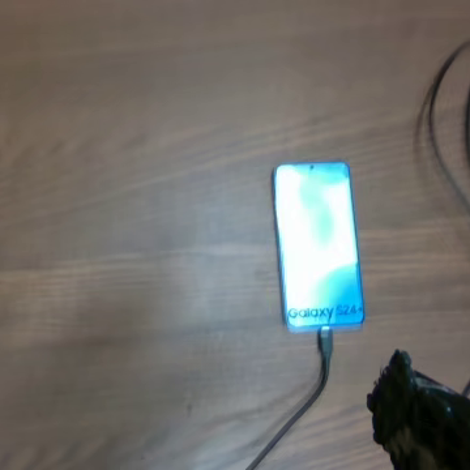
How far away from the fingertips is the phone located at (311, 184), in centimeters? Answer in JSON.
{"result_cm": 35}

